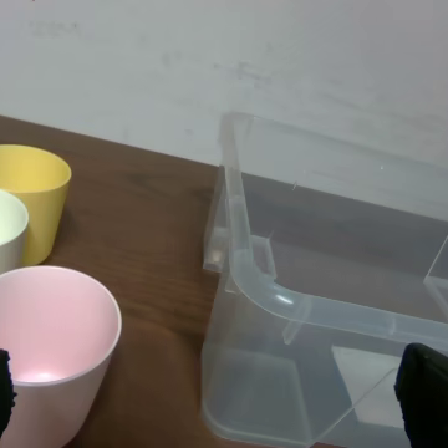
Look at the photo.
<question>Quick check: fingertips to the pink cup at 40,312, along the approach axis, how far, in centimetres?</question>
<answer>Roughly 12.0 centimetres.</answer>
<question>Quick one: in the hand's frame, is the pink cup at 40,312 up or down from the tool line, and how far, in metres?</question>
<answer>It's 0.079 metres down in the gripper's frame.</answer>
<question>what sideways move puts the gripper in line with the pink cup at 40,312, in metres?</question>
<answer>From here, 0.092 metres to the left.</answer>
